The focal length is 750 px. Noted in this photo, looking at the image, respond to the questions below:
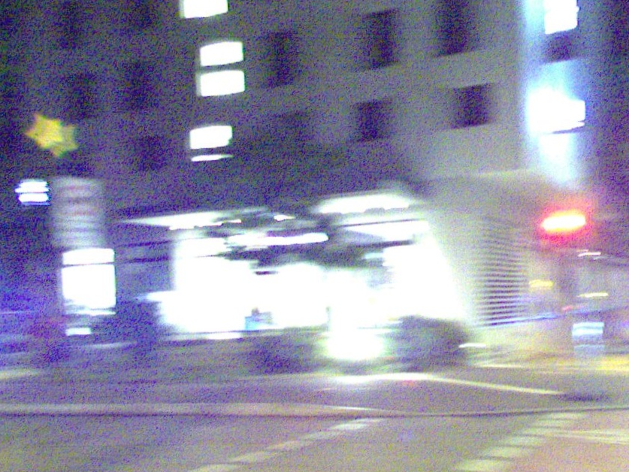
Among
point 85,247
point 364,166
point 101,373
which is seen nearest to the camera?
point 85,247

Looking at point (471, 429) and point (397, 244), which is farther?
point (397, 244)

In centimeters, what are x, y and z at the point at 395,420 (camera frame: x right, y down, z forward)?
(112, 245, 1005)

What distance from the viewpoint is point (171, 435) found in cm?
945

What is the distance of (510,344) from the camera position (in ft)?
84.7

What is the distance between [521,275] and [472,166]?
6.64 metres

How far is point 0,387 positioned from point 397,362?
7.49 m

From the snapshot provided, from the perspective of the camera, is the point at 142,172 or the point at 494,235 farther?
the point at 142,172

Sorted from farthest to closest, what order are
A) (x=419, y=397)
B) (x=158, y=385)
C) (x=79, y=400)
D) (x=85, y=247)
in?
(x=85, y=247) > (x=158, y=385) > (x=79, y=400) > (x=419, y=397)

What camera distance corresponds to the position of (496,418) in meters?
10.0

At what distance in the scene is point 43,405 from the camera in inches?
486

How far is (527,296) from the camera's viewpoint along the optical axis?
2800 centimetres

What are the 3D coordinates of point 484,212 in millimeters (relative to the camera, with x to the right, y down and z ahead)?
(5587, -770, 24265)

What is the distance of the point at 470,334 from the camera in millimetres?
18562

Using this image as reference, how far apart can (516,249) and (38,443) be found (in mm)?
21418

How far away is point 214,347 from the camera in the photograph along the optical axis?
2178cm

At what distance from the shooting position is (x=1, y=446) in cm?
922

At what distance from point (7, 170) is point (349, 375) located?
35.8ft

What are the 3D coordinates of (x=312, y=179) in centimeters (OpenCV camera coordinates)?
(0, -126, 1773)

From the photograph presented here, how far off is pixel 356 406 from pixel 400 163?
1432cm

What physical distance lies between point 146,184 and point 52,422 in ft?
63.0

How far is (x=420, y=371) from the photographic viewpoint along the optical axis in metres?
14.9

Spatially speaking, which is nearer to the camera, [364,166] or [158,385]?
[158,385]
